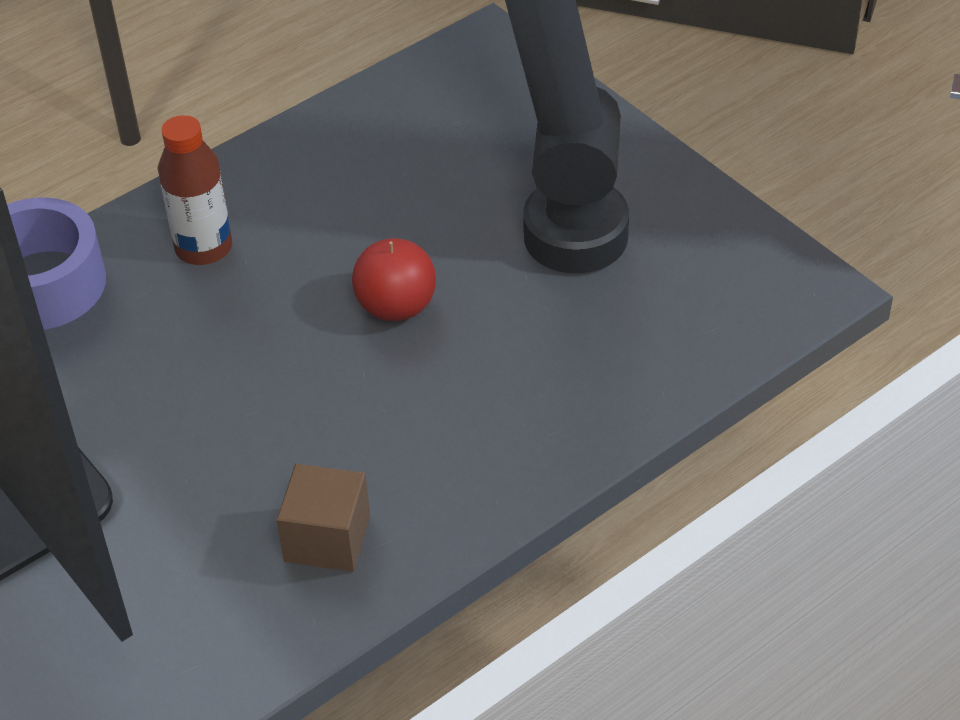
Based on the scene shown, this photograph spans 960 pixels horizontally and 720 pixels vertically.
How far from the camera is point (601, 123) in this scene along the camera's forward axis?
4.714ft

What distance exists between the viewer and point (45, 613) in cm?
130.6

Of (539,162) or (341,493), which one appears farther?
(539,162)

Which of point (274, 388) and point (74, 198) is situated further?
point (74, 198)

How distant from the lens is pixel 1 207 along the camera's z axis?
2.871 feet

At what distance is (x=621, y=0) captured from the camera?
8.828 feet

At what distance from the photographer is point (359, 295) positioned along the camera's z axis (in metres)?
1.457

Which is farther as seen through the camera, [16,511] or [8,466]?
[16,511]

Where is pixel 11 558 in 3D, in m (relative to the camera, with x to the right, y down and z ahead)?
(-0.329, 0.139, 1.326)

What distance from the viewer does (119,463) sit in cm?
139.5

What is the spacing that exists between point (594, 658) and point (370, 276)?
53.0cm

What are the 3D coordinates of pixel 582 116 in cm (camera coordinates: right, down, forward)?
(7.7, -18.2, 141.4)

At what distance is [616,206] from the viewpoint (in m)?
1.513

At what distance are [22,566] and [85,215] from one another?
12.37 inches

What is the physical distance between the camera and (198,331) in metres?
1.482

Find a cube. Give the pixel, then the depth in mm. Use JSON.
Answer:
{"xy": [324, 517], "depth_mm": 1291}

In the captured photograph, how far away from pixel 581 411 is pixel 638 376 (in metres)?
0.056

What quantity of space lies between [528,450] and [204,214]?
328 millimetres
